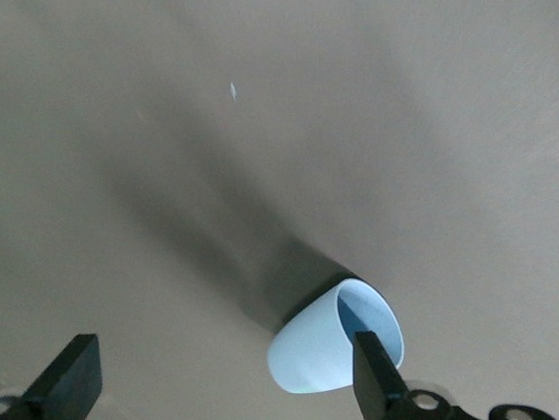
> Tell me the distance from the viewpoint to the cup. Tell me briefly. It may not be in the frame, in which case answer n/a.
33.3 cm or so.
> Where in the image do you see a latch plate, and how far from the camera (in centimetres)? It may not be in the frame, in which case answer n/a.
n/a
